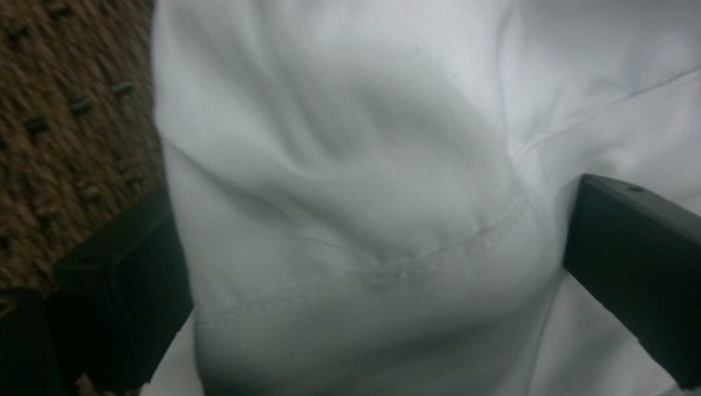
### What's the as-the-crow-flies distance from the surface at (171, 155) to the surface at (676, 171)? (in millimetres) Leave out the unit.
126

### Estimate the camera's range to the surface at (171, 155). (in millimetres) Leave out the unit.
88

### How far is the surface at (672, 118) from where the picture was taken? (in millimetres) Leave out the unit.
98

